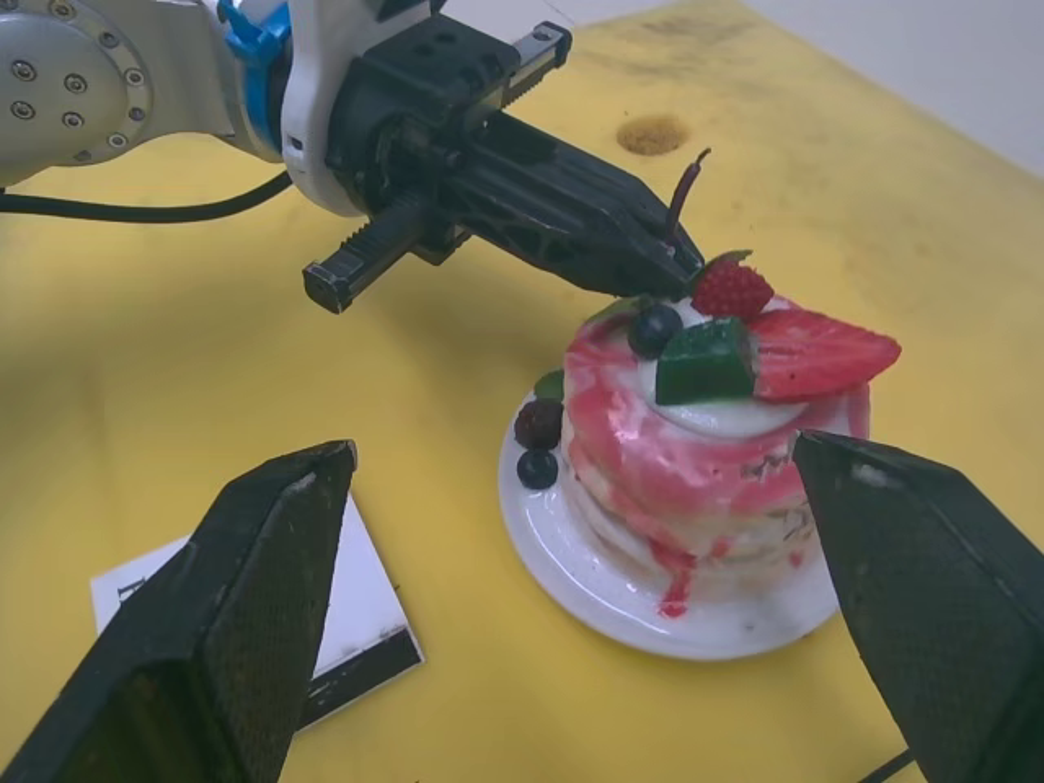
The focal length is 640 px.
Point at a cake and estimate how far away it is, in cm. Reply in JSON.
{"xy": [690, 395], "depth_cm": 15.5}
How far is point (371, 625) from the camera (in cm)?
19.4
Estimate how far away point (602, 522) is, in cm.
18.4
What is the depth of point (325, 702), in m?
0.183
